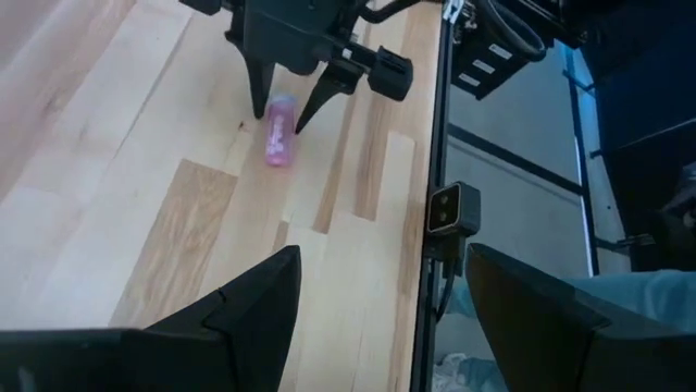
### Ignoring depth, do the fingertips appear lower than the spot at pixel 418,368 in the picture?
No.

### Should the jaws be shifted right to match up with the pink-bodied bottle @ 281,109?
no

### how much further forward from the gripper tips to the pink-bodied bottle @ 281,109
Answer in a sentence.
In the pointing direction, the distance still to close between the jaws and the pink-bodied bottle @ 281,109 is 24.5 cm.

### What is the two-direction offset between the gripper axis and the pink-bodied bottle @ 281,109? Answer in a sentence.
It's 7.8 cm to the left and 2.2 cm up in the gripper's frame.

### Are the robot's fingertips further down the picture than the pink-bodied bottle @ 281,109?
Yes.

